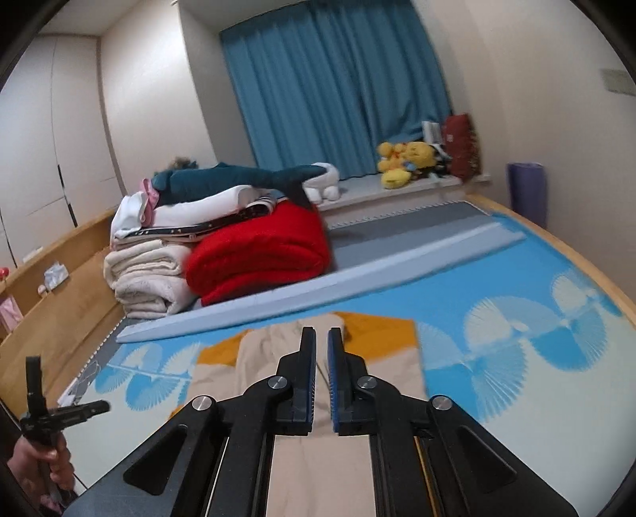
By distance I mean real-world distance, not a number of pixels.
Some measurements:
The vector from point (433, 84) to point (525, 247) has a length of one hundred fifty-one centimetres.
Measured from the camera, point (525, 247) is sixty-four centimetres away.
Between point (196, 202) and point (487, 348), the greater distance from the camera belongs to point (196, 202).
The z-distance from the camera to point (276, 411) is seven centimetres.
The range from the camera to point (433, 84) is one hundred thirty-three centimetres.
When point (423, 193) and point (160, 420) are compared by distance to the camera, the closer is point (160, 420).
